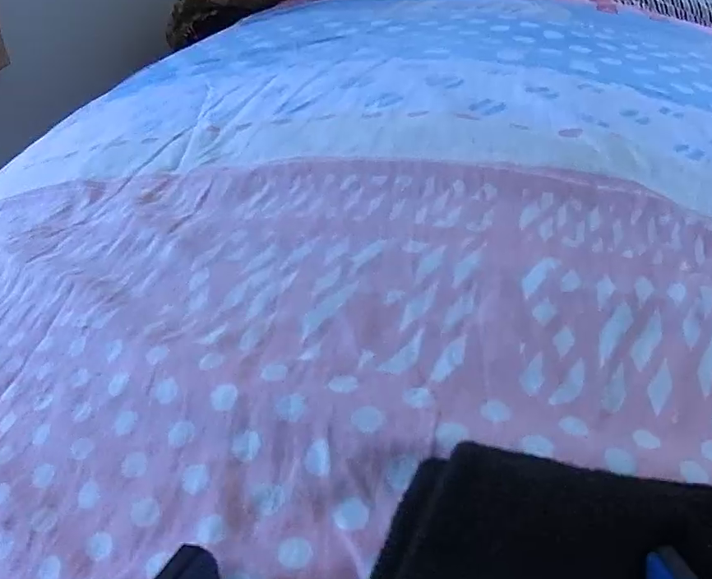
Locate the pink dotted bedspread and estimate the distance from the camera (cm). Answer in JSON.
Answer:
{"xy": [191, 355], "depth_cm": 17.9}

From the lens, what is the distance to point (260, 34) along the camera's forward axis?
0.734 meters

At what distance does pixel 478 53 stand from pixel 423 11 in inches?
15.28

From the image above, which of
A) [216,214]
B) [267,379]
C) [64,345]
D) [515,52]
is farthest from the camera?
[515,52]

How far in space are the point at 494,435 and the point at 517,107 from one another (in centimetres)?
26.5

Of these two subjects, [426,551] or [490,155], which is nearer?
[426,551]

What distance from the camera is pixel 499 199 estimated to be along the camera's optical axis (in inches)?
9.32

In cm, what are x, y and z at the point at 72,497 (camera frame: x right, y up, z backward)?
(-9.4, -6.0, -13.5)

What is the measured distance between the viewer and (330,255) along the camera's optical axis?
21.6cm

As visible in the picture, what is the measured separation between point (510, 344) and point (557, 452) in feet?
0.148

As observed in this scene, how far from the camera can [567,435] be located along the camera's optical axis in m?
0.136

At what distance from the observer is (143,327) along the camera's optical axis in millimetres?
196

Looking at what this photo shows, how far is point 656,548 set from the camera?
96mm

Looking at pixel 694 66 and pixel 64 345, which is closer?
pixel 64 345

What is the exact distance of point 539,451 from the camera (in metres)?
0.132

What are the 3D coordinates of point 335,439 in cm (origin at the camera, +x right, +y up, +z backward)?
(-0.7, -4.4, -14.3)

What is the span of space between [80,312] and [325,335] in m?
0.123

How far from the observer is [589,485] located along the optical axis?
0.114 meters
